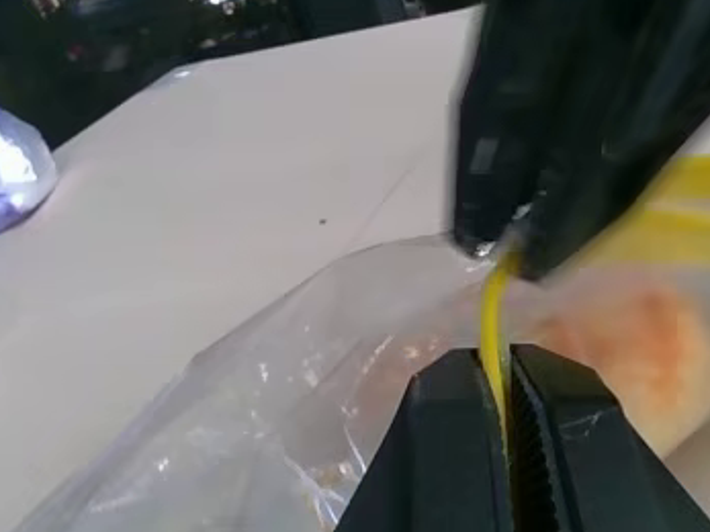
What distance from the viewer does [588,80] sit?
0.093 meters

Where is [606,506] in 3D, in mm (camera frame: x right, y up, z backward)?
(21, -20, -64)

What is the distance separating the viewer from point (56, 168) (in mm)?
627

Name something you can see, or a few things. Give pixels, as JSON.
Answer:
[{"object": "clear plastic bag", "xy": [275, 488]}]

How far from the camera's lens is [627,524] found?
0.205ft

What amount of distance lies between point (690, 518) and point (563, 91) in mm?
51

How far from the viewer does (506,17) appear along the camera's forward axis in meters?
0.097

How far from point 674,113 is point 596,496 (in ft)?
0.153

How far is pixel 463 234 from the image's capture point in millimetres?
98

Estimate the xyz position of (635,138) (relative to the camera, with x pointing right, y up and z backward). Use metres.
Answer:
(0.031, 0.014, -0.089)

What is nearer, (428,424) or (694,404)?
(428,424)

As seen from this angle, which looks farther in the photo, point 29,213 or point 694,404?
point 29,213

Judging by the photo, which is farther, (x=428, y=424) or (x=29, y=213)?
(x=29, y=213)

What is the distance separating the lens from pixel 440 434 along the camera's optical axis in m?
0.074

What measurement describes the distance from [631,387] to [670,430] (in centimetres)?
1.3

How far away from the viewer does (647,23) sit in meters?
0.090

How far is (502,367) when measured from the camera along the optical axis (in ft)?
0.294
